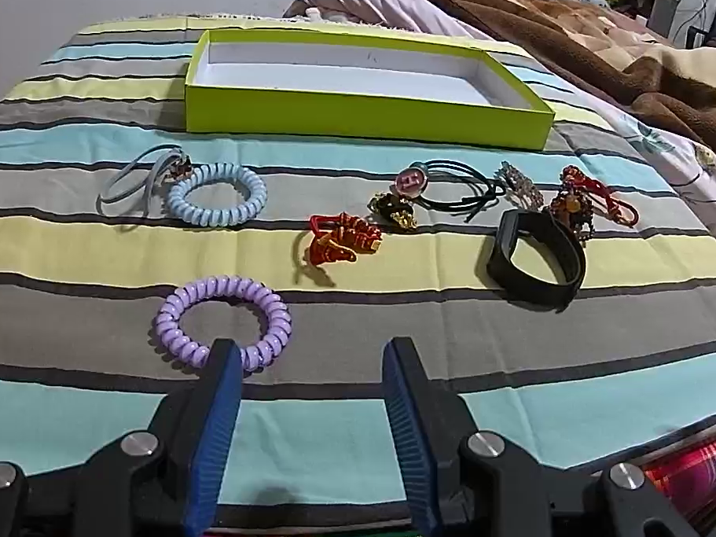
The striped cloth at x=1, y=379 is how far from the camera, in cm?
16 cm.

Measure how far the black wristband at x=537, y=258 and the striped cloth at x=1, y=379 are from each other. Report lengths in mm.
270 mm.

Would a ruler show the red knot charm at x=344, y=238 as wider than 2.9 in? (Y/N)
N.

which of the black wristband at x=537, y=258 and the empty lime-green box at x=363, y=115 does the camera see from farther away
The empty lime-green box.

